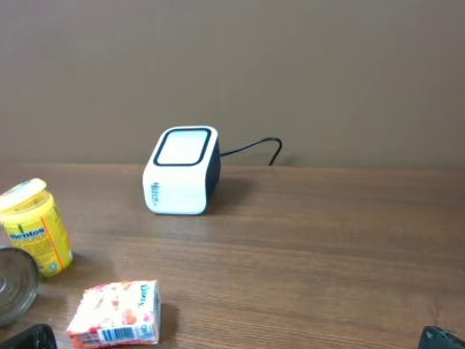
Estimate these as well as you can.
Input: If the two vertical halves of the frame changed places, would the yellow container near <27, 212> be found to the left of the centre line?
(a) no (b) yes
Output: (a)
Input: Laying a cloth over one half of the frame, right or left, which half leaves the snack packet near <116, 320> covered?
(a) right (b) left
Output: (b)
